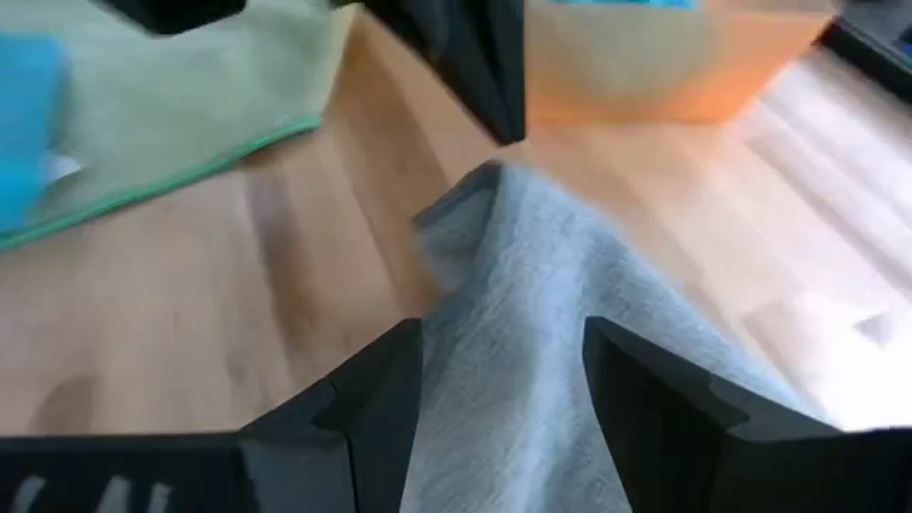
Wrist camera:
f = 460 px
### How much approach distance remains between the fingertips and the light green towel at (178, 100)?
13.8 cm forward.

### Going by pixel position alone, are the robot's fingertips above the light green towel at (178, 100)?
No.

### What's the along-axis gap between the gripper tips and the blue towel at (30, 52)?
Around 13.1 cm to go.

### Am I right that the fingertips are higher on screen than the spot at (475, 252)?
No.

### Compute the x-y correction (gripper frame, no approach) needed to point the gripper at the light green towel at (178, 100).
You'd move 14.9 cm to the left and 4.9 cm up.

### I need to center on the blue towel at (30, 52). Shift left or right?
From what I can see, left.

